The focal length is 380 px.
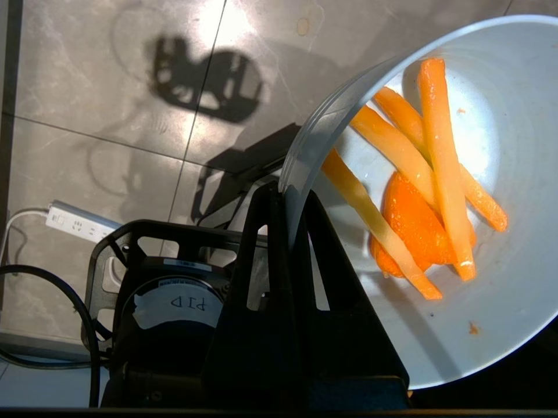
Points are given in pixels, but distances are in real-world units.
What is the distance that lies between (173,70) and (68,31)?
0.22 metres

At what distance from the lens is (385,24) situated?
33.29 inches

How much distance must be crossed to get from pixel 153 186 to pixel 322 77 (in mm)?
468

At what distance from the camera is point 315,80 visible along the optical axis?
86.8cm

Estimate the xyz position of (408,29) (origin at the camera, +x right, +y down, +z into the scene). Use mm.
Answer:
(284, -398, 860)

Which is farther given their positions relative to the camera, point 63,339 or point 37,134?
point 63,339

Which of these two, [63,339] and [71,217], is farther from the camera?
[63,339]

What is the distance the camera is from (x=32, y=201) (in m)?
0.85

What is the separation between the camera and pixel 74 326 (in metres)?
1.03

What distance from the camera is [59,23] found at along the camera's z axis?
0.72 metres

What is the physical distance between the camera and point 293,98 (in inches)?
34.43

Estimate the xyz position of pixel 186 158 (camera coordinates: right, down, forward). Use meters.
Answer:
(-0.220, -0.119, 0.884)

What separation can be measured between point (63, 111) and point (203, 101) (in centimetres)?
30.4

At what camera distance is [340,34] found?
0.84 meters

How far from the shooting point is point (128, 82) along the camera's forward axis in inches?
31.16

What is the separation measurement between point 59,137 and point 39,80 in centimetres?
12.3

